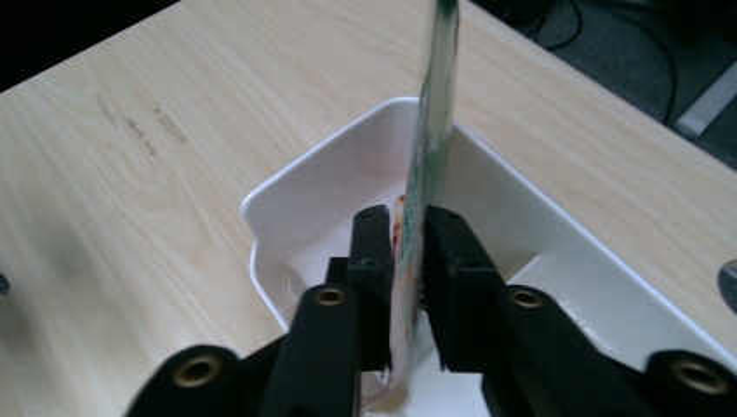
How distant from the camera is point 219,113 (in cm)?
33.3

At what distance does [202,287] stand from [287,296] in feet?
0.204

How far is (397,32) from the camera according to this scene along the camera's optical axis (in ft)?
1.223

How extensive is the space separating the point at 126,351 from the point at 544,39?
142.5 cm

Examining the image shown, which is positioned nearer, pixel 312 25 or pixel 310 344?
pixel 310 344

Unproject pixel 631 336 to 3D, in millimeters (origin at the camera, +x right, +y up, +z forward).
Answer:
(134, -65, 191)

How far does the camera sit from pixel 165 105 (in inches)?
13.33

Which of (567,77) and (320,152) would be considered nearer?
(320,152)

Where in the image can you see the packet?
[438, 105]

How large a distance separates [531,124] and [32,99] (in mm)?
449

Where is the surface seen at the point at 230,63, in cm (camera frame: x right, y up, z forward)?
(-13.1, 13.8, 35.9)

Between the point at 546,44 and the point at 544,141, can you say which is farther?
the point at 546,44

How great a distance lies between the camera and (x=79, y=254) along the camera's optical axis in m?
0.281

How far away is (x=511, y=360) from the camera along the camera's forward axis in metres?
0.060

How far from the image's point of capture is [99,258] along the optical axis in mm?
280

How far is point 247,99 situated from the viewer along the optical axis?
33.9 cm

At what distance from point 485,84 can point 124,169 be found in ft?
1.054

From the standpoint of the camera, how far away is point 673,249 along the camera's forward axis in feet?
0.900
